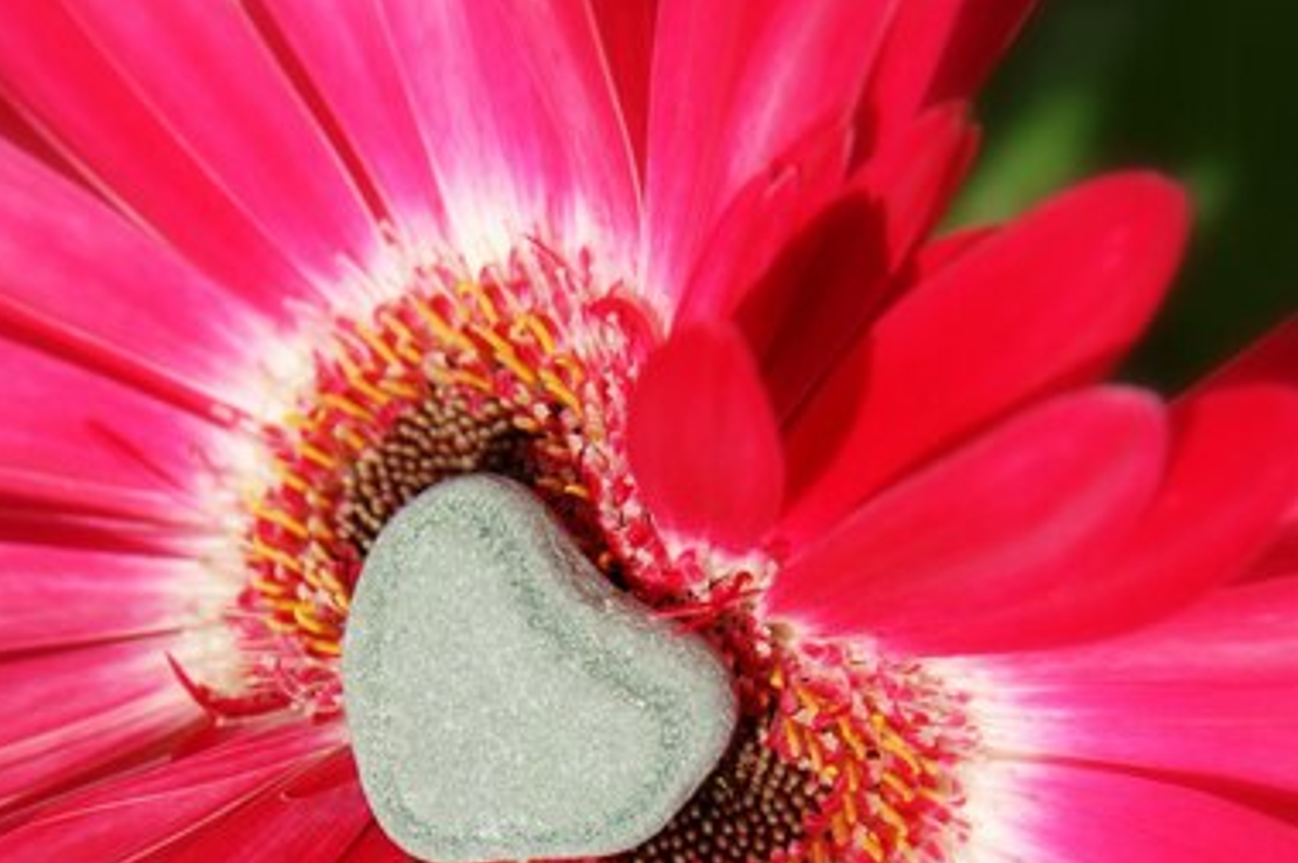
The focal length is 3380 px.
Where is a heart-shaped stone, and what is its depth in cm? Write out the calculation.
Pixel: (518, 690)
Opposite edges: (371, 549), (662, 827)
Apparent size = √((662 - 371)² + (827 - 549)²) = 402 px
Physical size ≈ 1.7 cm
Distance from the camera = focal length × physical size / apparent size = 3380 × 1.7 / 402 = 14.3 cm
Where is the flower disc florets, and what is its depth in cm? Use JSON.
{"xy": [799, 710], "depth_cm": 16.2}
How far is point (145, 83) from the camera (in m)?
0.152
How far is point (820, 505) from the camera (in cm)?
13.6
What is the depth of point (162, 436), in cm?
17.0
